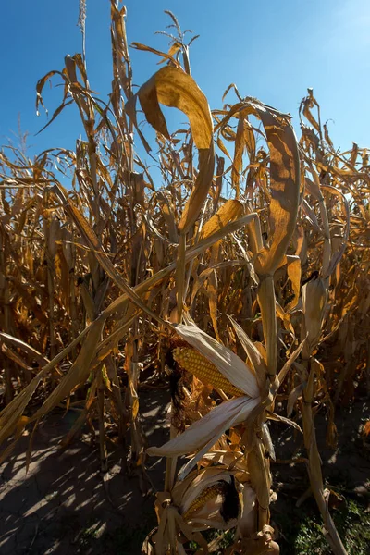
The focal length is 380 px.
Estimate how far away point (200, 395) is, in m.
0.95
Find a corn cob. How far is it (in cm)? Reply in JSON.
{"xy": [203, 370], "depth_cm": 75.9}
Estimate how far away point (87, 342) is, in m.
0.69
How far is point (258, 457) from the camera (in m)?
0.77
